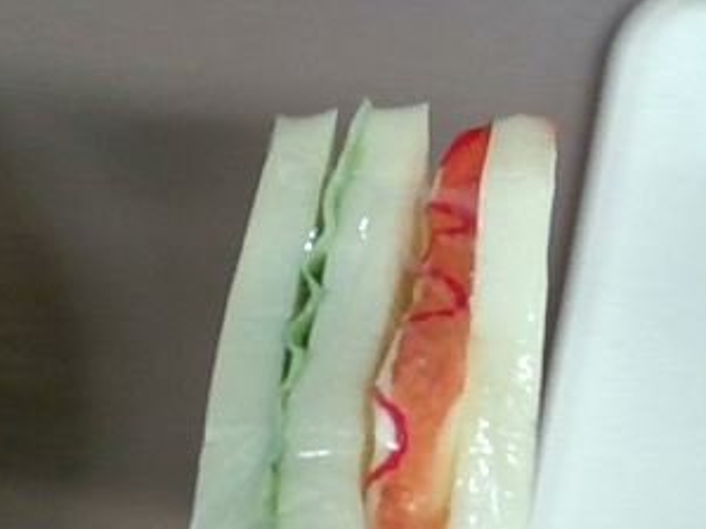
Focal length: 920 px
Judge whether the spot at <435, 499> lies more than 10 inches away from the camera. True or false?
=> False.
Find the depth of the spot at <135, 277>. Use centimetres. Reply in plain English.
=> The depth of the spot at <135, 277> is 35.6 centimetres.
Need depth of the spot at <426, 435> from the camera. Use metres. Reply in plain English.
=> The spot at <426, 435> has a depth from the camera of 0.127 metres.
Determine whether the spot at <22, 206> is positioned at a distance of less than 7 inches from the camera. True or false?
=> False.
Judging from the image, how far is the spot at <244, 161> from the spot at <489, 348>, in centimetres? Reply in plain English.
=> From the spot at <244, 161> to the spot at <489, 348> it is 22.2 centimetres.
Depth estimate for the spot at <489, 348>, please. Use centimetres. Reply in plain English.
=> The spot at <489, 348> appears at a camera distance of 13.5 centimetres.
